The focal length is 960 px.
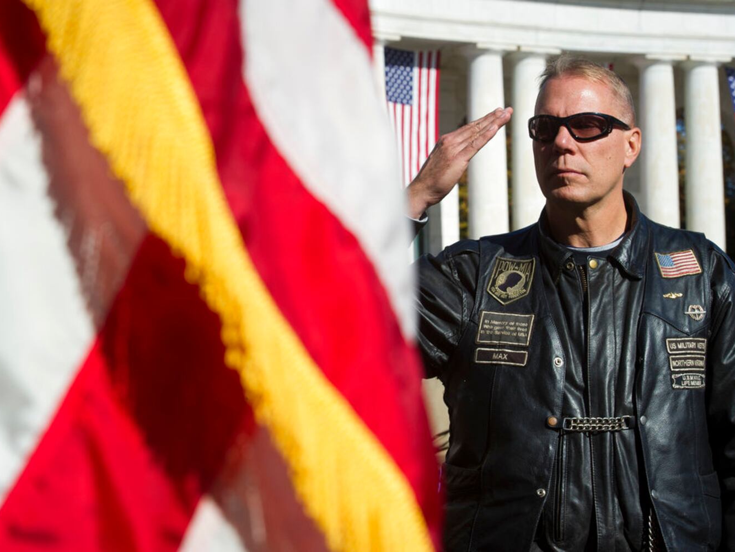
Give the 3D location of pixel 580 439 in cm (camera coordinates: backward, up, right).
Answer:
(-371, -63, 82)

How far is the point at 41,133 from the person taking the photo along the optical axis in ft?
6.07

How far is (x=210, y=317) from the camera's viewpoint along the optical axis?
6.18ft

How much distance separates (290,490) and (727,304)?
2636mm

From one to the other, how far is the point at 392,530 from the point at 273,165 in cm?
75

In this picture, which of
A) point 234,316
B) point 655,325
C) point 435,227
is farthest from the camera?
point 435,227

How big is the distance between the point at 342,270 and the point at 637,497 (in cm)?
218

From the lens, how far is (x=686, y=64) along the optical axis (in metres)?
34.5

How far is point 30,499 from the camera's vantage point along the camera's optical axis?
1.82 m

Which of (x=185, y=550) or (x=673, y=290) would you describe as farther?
(x=673, y=290)

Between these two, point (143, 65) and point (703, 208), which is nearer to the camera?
point (143, 65)

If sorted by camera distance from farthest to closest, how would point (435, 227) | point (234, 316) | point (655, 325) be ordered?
point (435, 227)
point (655, 325)
point (234, 316)

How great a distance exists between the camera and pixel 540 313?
3911mm

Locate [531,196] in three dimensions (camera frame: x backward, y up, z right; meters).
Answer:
(-31.97, 2.62, 5.41)

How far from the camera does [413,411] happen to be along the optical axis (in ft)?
6.37

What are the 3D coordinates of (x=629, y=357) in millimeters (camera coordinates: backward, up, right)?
(-3777, -319, 1022)

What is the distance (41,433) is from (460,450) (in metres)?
2.33

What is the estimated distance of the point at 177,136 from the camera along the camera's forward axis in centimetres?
176

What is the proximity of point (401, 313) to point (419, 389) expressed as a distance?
16 centimetres

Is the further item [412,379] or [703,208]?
[703,208]

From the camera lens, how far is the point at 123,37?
179 centimetres

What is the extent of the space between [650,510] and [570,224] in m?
1.20

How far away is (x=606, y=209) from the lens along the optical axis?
4051 millimetres
